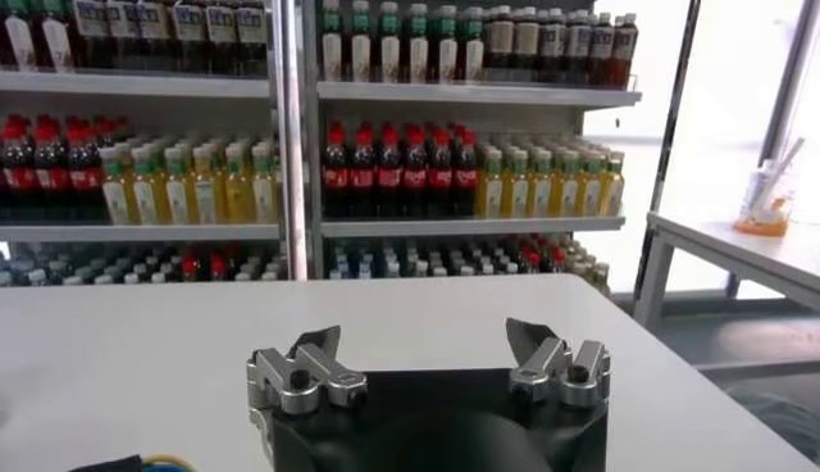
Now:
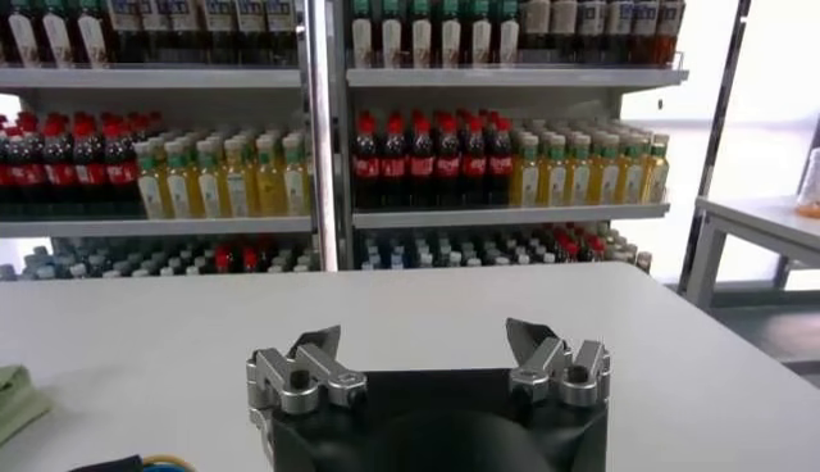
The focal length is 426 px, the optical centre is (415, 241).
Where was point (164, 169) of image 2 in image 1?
[130, 175]
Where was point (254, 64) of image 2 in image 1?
[224, 74]
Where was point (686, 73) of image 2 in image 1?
[639, 95]
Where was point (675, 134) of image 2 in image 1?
[630, 150]
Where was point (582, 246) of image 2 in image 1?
[544, 257]
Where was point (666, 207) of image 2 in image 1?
[622, 220]
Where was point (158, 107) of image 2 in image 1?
[126, 111]
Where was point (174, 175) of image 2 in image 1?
[141, 181]
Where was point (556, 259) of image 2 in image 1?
[519, 269]
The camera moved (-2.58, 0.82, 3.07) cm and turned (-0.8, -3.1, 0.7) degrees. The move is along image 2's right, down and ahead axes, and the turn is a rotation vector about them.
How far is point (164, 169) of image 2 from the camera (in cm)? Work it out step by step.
Same point in image 1: (130, 175)
Lens distortion: small
With the camera's turn undone = (130, 175) rotated by (0.8, 3.1, -0.7) degrees = (161, 174)
Disparity in y = 174 − 169 = 5 px, too small to triangulate
Depth by eye ≈ 106.9 cm
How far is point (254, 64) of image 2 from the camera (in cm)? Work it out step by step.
Same point in image 1: (224, 74)
Lens distortion: small
With the camera's turn undone = (224, 74) rotated by (0.8, 3.1, -0.7) degrees = (248, 73)
Disparity in y = 73 − 64 = 9 px, too small to triangulate
Depth by eye ≈ 103.4 cm
